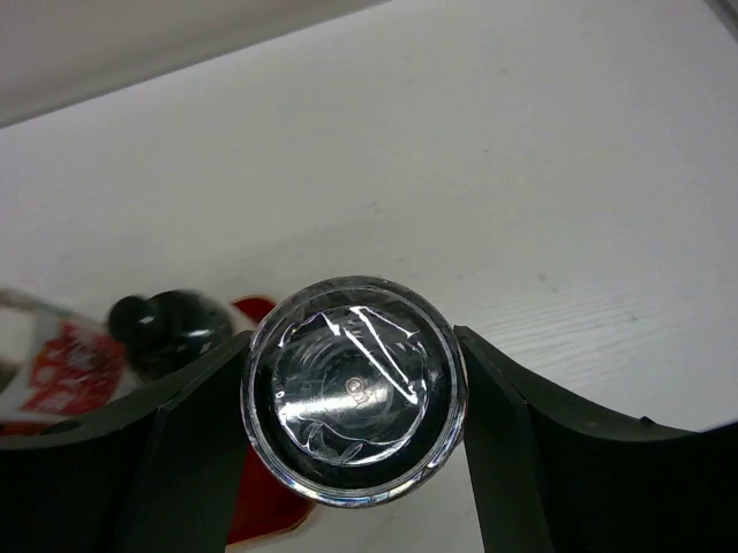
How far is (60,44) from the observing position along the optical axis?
0.481 m

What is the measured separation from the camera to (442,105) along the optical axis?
0.414 meters

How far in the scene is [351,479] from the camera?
0.361 feet

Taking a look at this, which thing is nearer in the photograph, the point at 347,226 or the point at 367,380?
the point at 367,380

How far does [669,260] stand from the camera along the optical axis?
12.75 inches

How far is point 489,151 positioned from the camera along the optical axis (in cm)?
38.6

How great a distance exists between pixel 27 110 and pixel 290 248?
1.320 feet

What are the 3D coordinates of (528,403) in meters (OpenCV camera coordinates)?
(0.029, 0.023, 0.083)

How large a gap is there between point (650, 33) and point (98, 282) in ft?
1.797

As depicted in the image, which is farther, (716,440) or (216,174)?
(216,174)

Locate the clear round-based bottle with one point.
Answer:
(353, 385)

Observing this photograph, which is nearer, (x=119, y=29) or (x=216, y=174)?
(x=216, y=174)

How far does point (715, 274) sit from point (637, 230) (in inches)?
2.30

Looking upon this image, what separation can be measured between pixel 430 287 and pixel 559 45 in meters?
0.267

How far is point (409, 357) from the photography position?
0.391 feet

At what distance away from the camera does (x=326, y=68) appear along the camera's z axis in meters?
0.458

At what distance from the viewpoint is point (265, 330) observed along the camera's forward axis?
0.124 metres

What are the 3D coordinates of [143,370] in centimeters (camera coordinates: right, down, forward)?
(-12.1, 4.8, 24.0)
